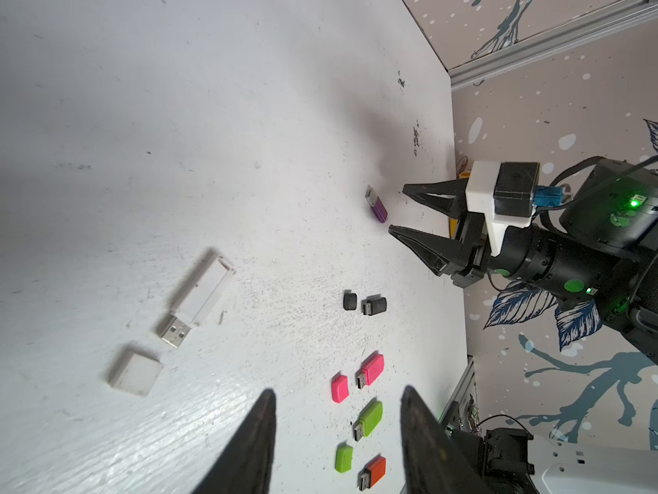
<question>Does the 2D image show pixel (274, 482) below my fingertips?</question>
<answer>yes</answer>
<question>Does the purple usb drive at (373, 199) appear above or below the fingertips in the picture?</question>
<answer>above</answer>
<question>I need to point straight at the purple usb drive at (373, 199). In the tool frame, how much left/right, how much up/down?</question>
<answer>0.046 metres to the right, 0.028 metres down</answer>
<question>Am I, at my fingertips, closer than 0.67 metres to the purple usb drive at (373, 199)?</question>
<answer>yes</answer>
